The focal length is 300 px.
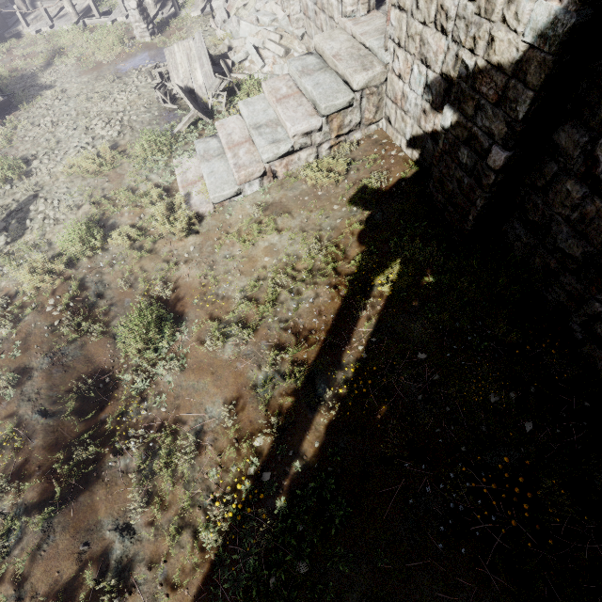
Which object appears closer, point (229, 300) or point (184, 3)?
point (229, 300)

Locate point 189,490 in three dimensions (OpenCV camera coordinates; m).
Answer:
(-1.72, 2.93, 4.65)

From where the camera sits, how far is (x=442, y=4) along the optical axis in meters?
4.30

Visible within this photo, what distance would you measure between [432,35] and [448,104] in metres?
1.31

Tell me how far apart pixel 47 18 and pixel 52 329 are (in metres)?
18.4

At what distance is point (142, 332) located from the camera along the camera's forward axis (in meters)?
6.07

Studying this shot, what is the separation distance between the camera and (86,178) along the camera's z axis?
855 cm

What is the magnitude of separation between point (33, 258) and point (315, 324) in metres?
6.67

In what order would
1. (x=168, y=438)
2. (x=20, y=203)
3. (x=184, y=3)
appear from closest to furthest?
1. (x=168, y=438)
2. (x=20, y=203)
3. (x=184, y=3)

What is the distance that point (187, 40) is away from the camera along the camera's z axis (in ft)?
32.4

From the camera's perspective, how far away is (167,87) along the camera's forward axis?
9742 mm

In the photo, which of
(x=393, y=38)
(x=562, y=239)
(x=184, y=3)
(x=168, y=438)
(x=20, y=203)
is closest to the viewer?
(x=562, y=239)

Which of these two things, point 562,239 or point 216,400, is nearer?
point 562,239

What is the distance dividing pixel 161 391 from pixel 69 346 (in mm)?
2345

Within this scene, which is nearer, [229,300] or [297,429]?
[297,429]

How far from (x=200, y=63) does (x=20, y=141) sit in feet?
21.9

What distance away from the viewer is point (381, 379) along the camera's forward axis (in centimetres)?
477

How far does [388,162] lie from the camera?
6.58m

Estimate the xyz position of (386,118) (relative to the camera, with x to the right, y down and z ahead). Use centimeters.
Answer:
(192, -413, 680)

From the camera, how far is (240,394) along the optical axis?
5262mm

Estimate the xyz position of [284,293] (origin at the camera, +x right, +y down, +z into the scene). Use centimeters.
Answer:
(-32, -16, 591)

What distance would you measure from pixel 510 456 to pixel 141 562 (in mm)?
5282

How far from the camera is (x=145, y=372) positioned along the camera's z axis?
5.98 metres
